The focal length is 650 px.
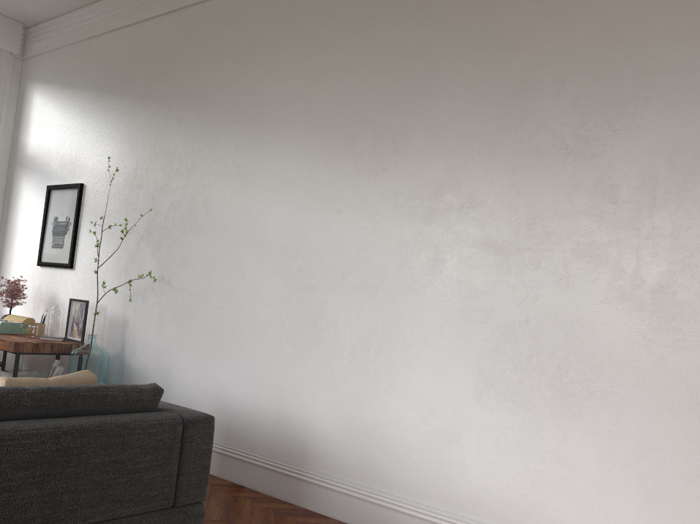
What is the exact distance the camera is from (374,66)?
4.19 metres

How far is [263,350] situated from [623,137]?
8.57 ft

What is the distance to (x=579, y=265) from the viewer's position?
3.23 m

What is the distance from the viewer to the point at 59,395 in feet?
9.37

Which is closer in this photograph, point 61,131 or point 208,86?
point 208,86

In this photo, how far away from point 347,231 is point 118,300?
2.50m

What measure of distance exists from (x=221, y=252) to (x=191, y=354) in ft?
2.67

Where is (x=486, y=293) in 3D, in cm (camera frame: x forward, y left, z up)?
(351, -74, -17)

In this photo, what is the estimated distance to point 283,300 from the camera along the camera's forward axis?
4410 millimetres

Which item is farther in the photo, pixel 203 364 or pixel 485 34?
pixel 203 364

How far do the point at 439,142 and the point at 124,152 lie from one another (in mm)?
3224

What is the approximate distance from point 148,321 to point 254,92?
203 cm

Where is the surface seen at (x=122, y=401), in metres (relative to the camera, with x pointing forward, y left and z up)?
(3.11, 1.10, -0.68)

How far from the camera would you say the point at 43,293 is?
20.9 feet

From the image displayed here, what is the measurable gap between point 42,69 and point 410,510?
6.00 metres

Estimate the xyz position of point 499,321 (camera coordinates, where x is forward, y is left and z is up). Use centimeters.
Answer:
(344, -80, -32)

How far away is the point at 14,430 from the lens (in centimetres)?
256

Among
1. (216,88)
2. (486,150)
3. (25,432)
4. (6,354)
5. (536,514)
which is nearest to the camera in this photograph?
(25,432)

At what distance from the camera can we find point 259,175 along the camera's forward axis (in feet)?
15.5

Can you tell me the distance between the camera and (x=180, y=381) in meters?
4.95

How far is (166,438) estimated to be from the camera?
311 cm

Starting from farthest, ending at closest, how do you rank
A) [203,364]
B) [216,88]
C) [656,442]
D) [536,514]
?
1. [216,88]
2. [203,364]
3. [536,514]
4. [656,442]

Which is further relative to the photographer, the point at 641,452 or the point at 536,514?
the point at 536,514
